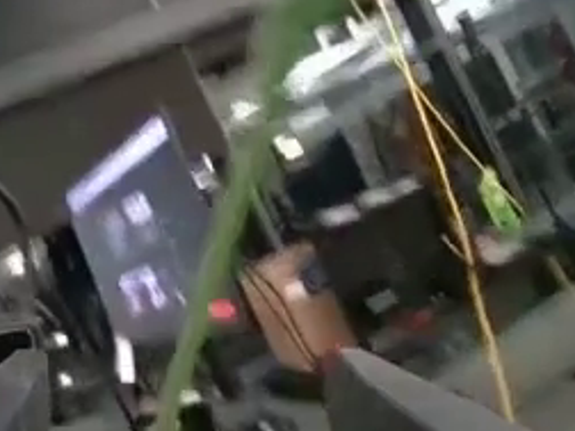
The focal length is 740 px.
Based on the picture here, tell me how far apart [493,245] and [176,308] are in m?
2.019

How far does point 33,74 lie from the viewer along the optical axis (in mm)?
3615

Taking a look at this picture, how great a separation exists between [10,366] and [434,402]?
52 millimetres

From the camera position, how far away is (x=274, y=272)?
8.421 ft

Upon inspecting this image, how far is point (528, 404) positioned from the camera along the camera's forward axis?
346.7 cm

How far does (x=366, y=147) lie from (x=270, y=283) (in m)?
1.556

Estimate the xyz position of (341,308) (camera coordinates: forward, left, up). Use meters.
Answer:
(2.510, -0.164, -0.309)

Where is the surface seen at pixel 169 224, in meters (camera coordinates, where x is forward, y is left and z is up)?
(1.148, 0.185, -0.014)

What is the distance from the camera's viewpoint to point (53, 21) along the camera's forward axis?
3.682 metres

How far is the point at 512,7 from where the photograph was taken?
16.095 ft

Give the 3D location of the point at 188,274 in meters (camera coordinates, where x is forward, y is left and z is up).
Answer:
(1.130, 0.154, -0.091)

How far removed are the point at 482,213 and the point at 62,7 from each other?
7.366 ft

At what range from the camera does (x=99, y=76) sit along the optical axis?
381.1 cm

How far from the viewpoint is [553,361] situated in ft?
12.615

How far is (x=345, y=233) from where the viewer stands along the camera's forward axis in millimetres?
2441

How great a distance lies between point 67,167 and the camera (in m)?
3.723

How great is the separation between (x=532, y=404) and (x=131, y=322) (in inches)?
99.63
